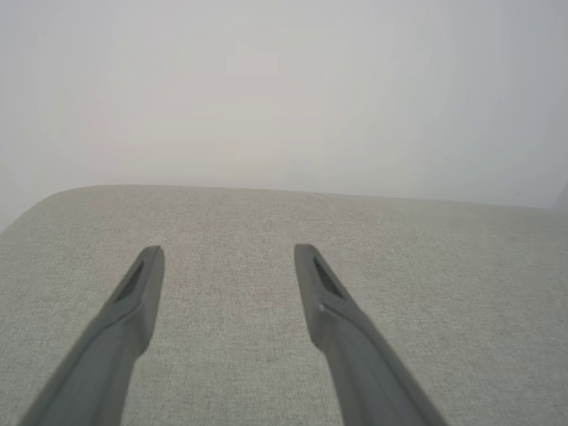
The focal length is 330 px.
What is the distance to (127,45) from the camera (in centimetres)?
54.7

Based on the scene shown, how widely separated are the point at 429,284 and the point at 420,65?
1.525ft

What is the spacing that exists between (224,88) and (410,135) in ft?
1.245

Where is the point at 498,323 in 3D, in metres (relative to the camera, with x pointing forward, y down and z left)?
(0.301, 0.095, -0.183)

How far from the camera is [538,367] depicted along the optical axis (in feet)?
0.881

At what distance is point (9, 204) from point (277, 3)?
69.3cm

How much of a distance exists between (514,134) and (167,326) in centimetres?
77.3

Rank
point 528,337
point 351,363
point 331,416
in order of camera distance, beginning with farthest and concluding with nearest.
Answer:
point 528,337, point 331,416, point 351,363

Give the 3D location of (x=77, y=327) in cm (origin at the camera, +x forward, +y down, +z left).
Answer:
(23.6, 9.2, 16.4)

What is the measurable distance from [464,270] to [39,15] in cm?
73.0

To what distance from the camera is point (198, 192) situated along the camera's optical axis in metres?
0.473

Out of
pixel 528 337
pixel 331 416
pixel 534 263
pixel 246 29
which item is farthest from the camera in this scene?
pixel 246 29

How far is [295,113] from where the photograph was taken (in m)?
0.647

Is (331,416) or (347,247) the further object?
(347,247)

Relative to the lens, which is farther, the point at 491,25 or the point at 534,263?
the point at 491,25

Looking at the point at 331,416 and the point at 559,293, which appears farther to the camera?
the point at 559,293

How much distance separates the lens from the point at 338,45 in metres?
0.600

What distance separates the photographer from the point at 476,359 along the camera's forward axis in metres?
0.265

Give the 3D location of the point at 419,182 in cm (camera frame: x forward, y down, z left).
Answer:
(75.4, -6.4, -28.7)

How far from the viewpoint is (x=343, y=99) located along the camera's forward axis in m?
0.648

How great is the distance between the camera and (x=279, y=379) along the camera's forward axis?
0.226 meters

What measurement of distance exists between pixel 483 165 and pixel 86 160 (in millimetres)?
832

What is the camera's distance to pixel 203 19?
21.60 inches
